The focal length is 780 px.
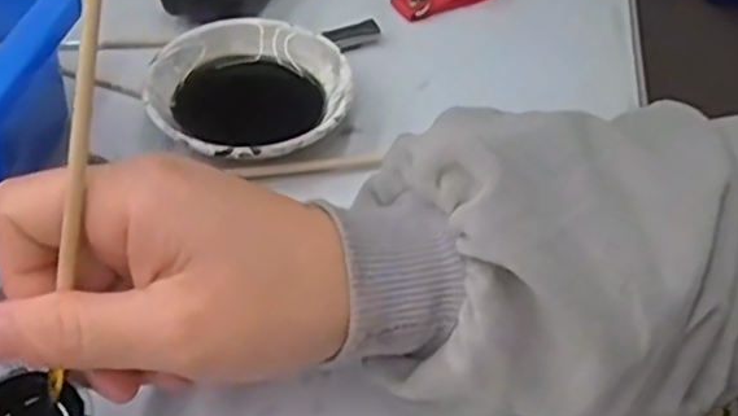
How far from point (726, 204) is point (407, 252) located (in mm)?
113

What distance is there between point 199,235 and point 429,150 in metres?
0.080

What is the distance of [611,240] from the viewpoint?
0.786ft

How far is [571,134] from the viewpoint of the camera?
266mm

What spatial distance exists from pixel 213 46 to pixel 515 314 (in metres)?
0.227

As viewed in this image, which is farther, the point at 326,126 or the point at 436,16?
the point at 436,16

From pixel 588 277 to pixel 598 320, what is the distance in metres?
0.013

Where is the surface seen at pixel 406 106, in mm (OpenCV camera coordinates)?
(19, -51, 392)

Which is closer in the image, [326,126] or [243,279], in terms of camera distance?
[243,279]

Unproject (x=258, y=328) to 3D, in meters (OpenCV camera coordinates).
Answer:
(-0.030, 0.033, 0.213)

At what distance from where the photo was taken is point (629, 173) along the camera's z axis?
26.3cm

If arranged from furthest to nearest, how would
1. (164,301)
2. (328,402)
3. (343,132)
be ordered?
1. (343,132)
2. (328,402)
3. (164,301)

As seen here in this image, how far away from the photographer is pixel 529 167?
0.791 ft

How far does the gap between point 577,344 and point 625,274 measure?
0.086 feet

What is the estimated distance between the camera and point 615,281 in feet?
0.763

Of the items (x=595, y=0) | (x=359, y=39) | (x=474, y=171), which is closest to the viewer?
(x=474, y=171)

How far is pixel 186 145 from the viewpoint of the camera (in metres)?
0.333

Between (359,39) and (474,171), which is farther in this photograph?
(359,39)

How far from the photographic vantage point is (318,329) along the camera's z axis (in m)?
0.220

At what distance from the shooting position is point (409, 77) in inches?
15.99

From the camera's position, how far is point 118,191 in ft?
0.677

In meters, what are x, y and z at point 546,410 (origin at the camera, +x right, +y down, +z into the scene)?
(0.052, 0.059, 0.233)
